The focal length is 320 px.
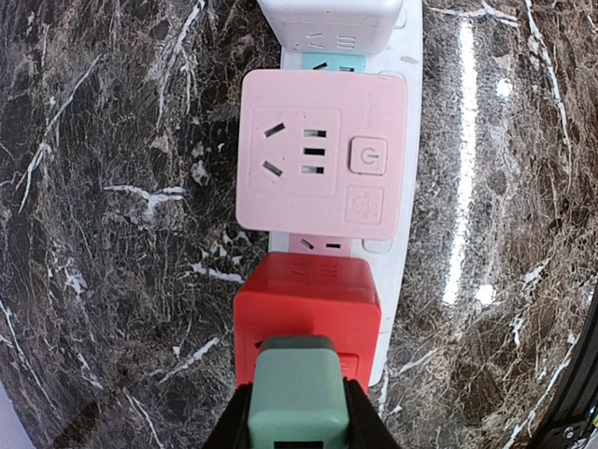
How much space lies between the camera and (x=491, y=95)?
0.567 feet

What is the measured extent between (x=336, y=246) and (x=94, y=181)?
0.189 metres

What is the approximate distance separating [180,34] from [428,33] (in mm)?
167

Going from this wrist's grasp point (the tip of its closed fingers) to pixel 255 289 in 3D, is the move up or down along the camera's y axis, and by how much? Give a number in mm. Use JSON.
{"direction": "up", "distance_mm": 29}

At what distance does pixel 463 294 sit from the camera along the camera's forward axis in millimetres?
202

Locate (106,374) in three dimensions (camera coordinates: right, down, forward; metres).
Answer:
(-0.183, 0.146, 0.256)

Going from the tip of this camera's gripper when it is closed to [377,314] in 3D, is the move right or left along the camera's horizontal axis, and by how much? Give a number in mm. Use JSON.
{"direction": "right", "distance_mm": 31}

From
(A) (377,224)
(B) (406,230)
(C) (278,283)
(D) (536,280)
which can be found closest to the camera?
(A) (377,224)

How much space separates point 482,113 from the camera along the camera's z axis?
0.176m

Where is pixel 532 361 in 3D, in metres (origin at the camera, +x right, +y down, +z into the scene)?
(0.208, 0.117, 0.206)

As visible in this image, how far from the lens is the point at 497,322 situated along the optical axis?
0.203 m

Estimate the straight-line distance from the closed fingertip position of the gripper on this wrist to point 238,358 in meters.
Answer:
0.045

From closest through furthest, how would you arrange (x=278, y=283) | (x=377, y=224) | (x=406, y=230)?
(x=377, y=224), (x=278, y=283), (x=406, y=230)

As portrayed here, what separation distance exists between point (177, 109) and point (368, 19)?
5.63 inches

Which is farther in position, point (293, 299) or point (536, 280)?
point (536, 280)

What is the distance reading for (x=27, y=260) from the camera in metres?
0.242

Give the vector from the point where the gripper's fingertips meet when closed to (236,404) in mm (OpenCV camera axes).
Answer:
(-17, -5, -15)

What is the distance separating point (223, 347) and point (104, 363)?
136 mm

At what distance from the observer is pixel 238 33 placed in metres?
0.184

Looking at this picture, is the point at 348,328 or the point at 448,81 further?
the point at 448,81

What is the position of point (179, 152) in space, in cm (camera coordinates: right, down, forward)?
(-7.6, -5.0, 20.4)

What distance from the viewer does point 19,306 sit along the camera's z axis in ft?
0.847

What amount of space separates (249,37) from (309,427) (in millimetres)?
210

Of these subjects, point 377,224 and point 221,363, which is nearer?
point 377,224

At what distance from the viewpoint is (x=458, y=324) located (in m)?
0.206

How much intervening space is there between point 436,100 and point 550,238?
0.135 metres

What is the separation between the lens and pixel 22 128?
0.216 m
